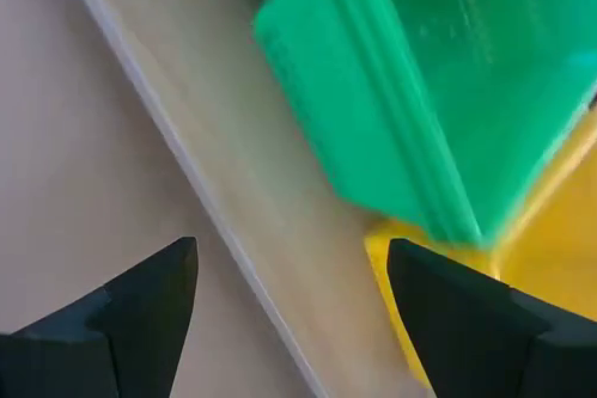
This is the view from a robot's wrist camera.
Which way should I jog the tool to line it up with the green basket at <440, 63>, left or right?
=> right
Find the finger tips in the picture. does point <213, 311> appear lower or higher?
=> lower
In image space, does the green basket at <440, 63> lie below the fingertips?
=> no
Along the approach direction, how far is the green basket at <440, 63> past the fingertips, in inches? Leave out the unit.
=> 5.0
